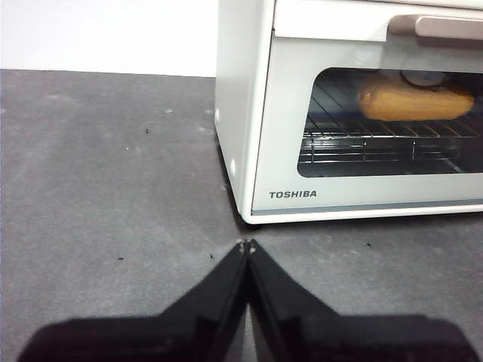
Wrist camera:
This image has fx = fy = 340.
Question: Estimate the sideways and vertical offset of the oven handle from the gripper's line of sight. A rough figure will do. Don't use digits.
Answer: right: ten centimetres, then up: nine centimetres

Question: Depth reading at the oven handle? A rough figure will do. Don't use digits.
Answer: nineteen centimetres

